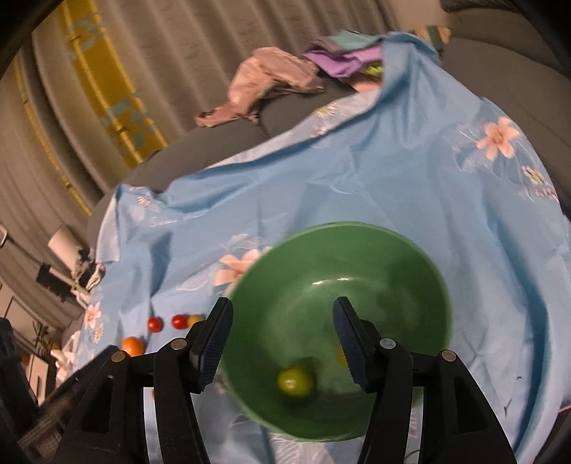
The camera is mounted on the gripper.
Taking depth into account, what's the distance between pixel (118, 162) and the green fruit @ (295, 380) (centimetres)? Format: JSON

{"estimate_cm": 119.9}

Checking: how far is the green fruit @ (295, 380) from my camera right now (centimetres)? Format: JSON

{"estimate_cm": 17.2}

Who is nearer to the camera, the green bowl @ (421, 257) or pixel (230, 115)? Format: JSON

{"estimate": "green bowl @ (421, 257)"}

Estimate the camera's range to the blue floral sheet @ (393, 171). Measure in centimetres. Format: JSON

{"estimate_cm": 38.7}

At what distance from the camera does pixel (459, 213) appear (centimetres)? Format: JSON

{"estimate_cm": 25.7}

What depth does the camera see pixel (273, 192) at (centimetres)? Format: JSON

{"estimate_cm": 47.4}

